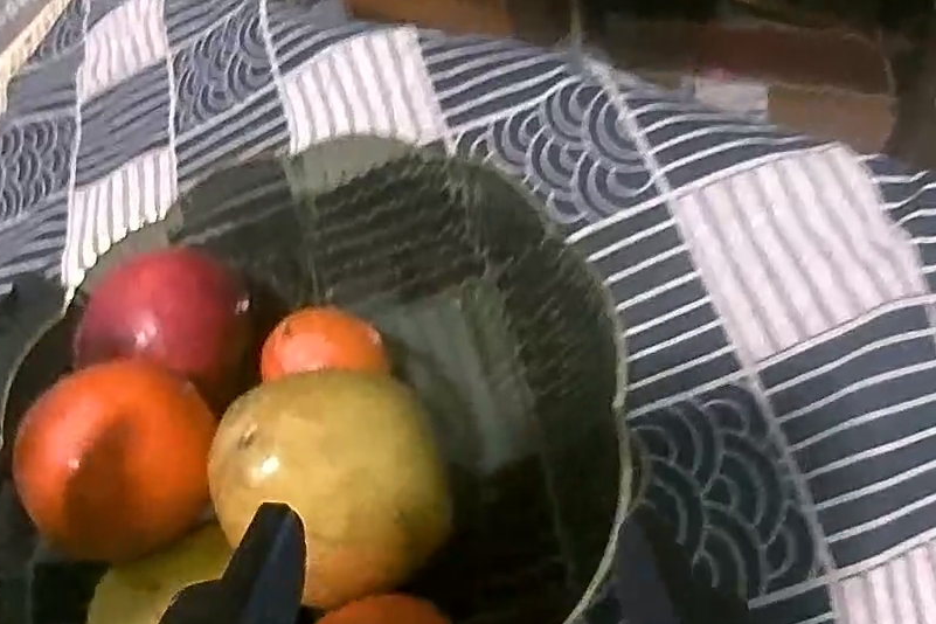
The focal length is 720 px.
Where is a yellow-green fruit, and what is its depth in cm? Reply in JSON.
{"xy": [341, 445], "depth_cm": 18.3}
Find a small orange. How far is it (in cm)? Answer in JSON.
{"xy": [309, 340], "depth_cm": 23.8}
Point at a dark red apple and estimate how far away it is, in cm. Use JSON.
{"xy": [179, 309], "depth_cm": 23.6}
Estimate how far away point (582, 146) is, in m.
0.28
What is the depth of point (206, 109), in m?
0.36
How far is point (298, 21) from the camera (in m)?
0.35
